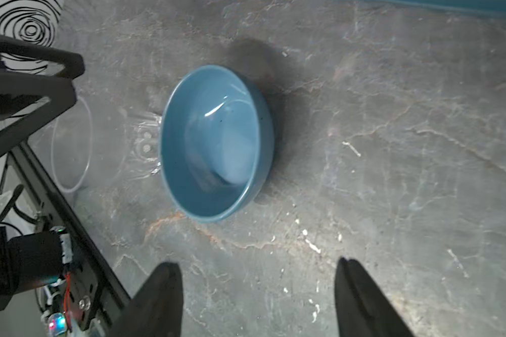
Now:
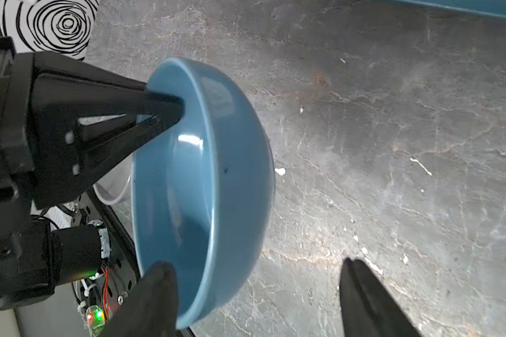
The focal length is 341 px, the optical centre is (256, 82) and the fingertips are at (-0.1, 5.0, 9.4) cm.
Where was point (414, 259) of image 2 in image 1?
[347, 236]
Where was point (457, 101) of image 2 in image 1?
[381, 86]
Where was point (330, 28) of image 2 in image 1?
[273, 24]
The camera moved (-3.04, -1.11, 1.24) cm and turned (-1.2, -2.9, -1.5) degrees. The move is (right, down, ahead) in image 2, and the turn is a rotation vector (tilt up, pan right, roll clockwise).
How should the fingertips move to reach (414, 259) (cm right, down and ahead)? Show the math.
In image 1: (347, 236)
Lens distortion: small
Without the rotation = (347, 236) rotated by (1.2, 2.9, 1.5) degrees = (361, 232)
Disparity in x = 361 − 414 = -53 px
Pixels from centre = 361 − 256 = 105 px
Depth = (focal length × move right − pixels from centre × move ahead) ÷ disparity = (341 × (-3.04) − 105 × 1.24) ÷ (-53) = (-1036.64 − 130.2) ÷ (-53) = -1166.84 ÷ (-53) = 22.0 cm
Right of the camera ≈ 10.3 cm
Down from the camera ≈ 10.8 cm
Offset = (right, down, depth) − fingertips = (10.3, 10.8, 22.0) − (-0.1, 5.0, 9.4) = (10.4, 5.8, 12.6) cm
If I closed now, would that point be between the fingertips? no
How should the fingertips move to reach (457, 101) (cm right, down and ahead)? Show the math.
In image 1: (381, 86)
Lens distortion: small
Without the rotation = (381, 86) rotated by (1.2, 2.9, 1.5) degrees = (401, 82)
Disparity in x = 401 − 457 = -56 px
Pixels from centre = 401 − 256 = 145 px
Depth = (focal length × move right − pixels from centre × move ahead) ÷ disparity = (341 × (-3.04) − 145 × 1.24) ÷ (-56) = (-1036.64 − 179.8) ÷ (-56) = -1216.44 ÷ (-56) = 21.7 cm
Right of the camera ≈ 12.9 cm
Down from the camera ≈ 1.2 cm
Offset = (right, down, depth) − fingertips = (12.9, 1.2, 21.7) − (-0.1, 5.0, 9.4) = (13.0, -3.8, 12.3) cm
If I closed now, would that point be between the fingertips? no
